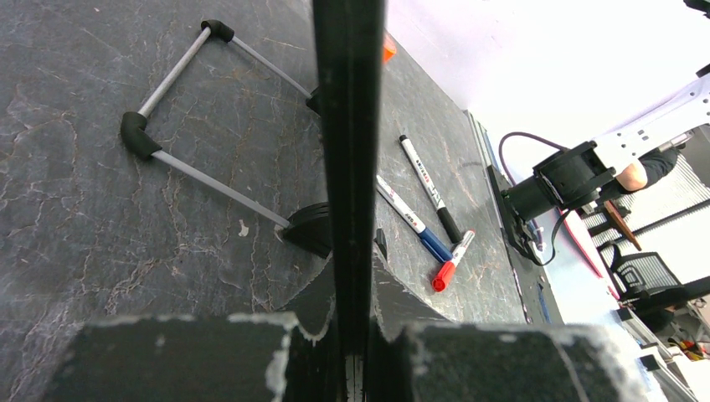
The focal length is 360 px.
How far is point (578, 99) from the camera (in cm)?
80.6
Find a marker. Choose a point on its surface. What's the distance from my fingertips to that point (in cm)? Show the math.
Where the fingertips would meet: at (356, 247), depth ~ 14.9 cm
Marker: at (442, 213), depth ~ 39.9 cm
Forward = object depth - fingertip depth = 39.9 - 14.9 = 25.0 cm
Right of the fingertips ~ 9.1 cm
Down from the fingertips ~ -0.7 cm
Total distance = sqrt(forward**2 + right**2 + down**2) = sqrt(25.0**2 + 9.1**2 + (-0.7)**2) = 26.6 cm
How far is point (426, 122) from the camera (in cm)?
55.6
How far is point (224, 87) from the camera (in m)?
0.256
